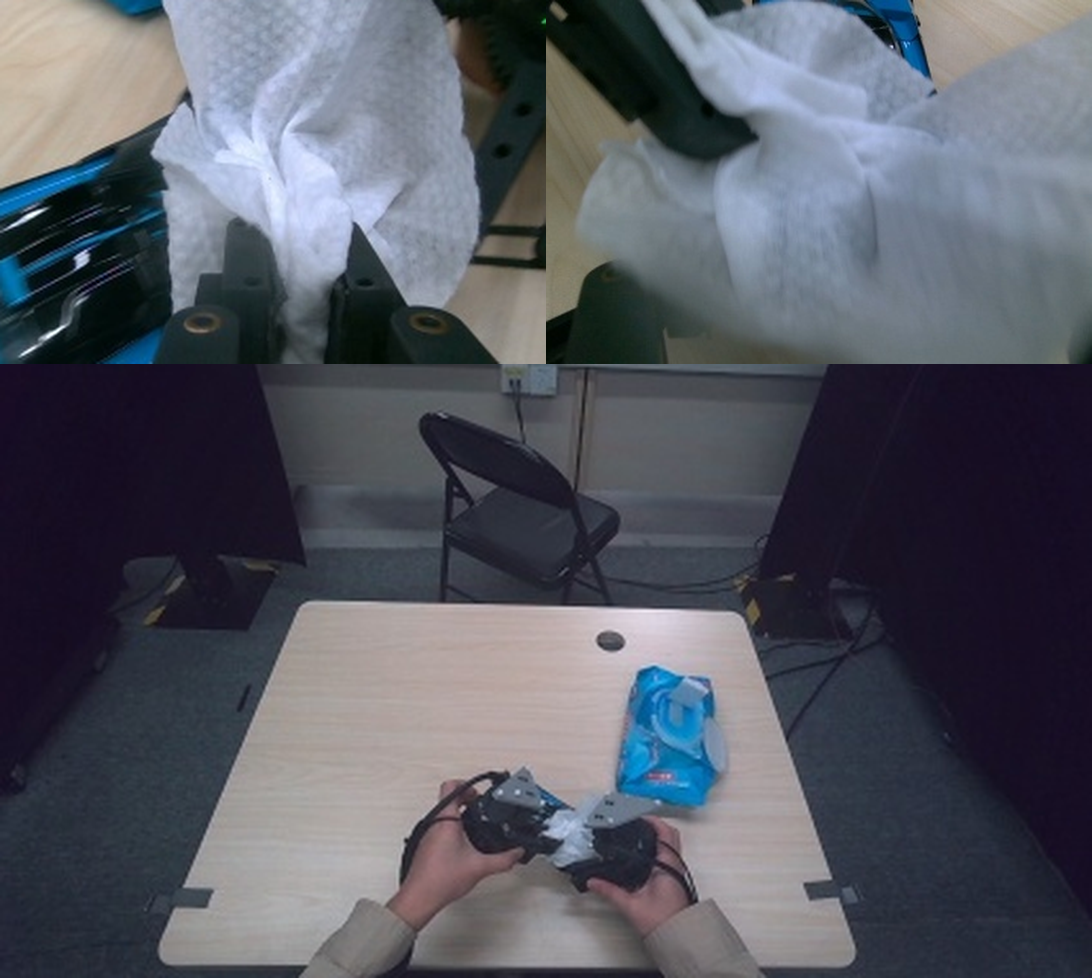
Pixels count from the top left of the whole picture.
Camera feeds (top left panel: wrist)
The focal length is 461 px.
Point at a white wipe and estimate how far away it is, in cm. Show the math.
Location: (326, 127)
Edges: (167, 227), (477, 186)
Size in pixels = √((477 - 167)² + (227 - 186)²) = 313 px
Physical size ≈ 6.8 cm
Distance = focal length · physical size / size in pixels = 461 · 6.8 / 313 = 10.0 cm
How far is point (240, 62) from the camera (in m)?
0.10
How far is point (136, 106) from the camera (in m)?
0.17
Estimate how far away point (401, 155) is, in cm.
10.2
